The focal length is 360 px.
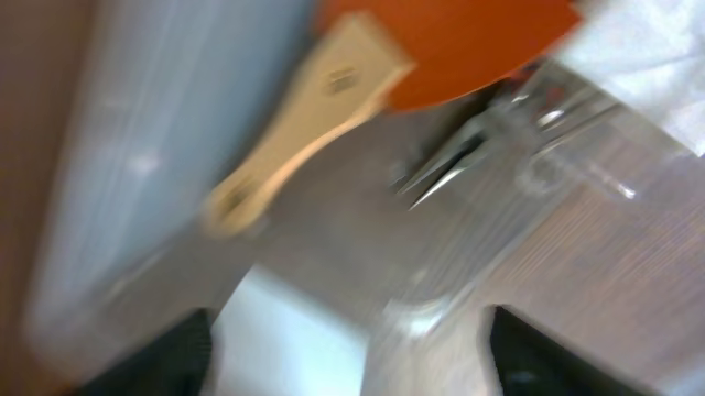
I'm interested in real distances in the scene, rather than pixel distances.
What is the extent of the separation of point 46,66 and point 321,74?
0.527 ft

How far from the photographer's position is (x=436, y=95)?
14.4cm

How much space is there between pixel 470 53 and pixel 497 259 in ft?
0.399

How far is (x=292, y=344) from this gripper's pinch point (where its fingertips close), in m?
0.096

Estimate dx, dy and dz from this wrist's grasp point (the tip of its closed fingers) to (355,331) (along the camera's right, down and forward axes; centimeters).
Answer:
(0.3, 5.6, 14.5)

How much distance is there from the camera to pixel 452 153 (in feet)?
0.613

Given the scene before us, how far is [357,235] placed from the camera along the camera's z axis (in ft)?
0.695

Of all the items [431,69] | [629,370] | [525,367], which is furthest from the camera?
[629,370]

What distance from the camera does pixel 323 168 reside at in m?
0.198

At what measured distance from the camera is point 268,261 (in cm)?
22.6

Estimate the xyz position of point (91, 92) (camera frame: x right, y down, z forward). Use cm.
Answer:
(-14.6, -5.9, 19.8)

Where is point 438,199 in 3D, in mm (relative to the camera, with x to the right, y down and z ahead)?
(47, 0, 197)

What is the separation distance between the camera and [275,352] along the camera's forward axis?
0.170m

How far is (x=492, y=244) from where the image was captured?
204mm

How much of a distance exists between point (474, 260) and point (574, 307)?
0.069 meters

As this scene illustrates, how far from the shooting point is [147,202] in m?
0.221

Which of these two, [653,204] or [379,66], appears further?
[653,204]

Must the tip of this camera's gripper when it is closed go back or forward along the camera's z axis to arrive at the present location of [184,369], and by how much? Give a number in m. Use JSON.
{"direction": "back", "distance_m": 0.018}

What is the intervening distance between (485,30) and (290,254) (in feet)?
0.522

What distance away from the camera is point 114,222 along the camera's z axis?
22.9 centimetres

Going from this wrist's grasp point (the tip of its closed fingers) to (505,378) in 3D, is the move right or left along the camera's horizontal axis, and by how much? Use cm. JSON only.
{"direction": "right", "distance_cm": 3.7}

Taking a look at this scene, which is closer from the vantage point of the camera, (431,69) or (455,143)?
(431,69)

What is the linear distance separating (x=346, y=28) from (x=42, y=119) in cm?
19.0

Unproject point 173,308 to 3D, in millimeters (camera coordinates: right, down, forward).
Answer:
(-127, 78, 251)

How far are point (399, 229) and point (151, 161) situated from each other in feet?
0.494

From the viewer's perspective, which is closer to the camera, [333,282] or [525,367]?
[525,367]

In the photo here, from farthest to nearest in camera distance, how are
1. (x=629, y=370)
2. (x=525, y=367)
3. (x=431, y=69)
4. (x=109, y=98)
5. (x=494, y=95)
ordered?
1. (x=629, y=370)
2. (x=109, y=98)
3. (x=494, y=95)
4. (x=431, y=69)
5. (x=525, y=367)
